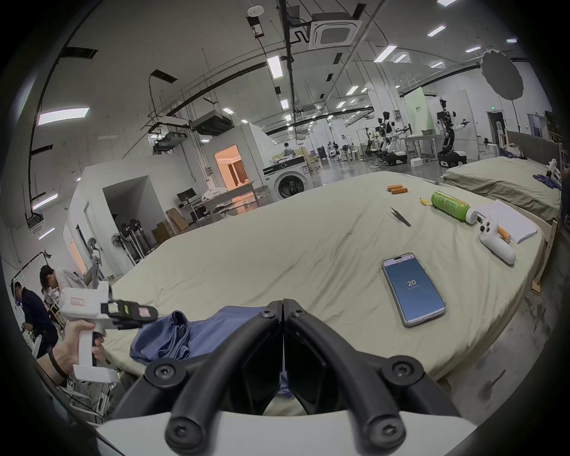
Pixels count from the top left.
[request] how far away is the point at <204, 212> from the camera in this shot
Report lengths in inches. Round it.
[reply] 246
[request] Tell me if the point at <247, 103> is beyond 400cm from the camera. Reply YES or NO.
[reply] YES
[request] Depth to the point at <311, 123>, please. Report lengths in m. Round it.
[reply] 7.44
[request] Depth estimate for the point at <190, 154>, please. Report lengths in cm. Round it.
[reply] 600
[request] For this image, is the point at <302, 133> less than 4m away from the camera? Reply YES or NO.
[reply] NO
